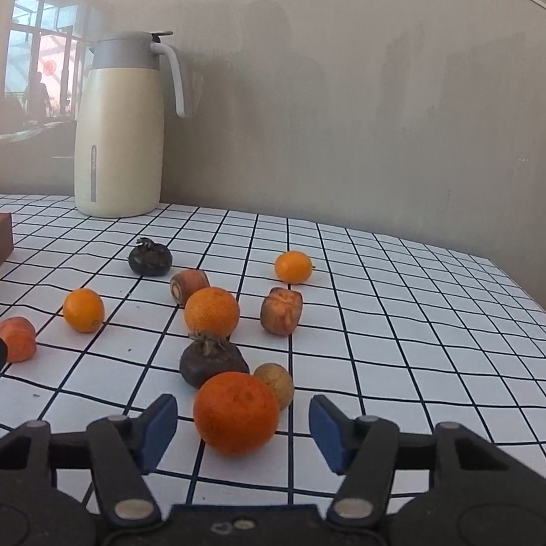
The small orange at (236, 411) is approximately 4cm in width.
Weighing the small orange at (236, 411) against the grey lid for camera distance, the nearer is the small orange.
